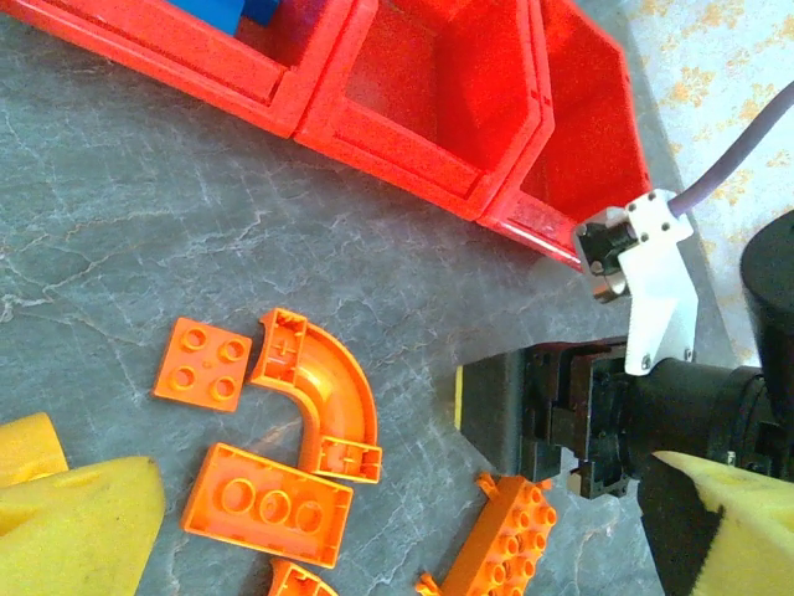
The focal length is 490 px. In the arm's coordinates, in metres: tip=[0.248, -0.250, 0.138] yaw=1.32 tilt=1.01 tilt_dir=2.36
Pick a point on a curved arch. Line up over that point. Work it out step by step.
Curved arch: at (304, 363)
Going straight down, the gripper lands at: (202, 484)
Offset right in the image: about 0.038 m
Offset up in the image: about 0.050 m
Image right, in the arm's axes = (cos(yaw), sin(yaw)) = (cos(1.32), sin(1.32)) = (0.248, 0.969)
Image up, in the arm's axes = (-sin(yaw), cos(yaw)) = (-0.969, 0.248)
Move = offset right * image right + offset up * image up = 0.038 * (0.248, 0.969) + 0.050 * (-0.969, 0.248) = (-0.039, 0.049) m
Goal = tip + move = (0.248, -0.250) + (-0.039, 0.049) = (0.209, -0.201) m
Length of the move = sqrt((-0.039)^2 + 0.049^2) = 0.063 m
Already lined up (within 0.02 m)? 0.063 >= 0.02, so no
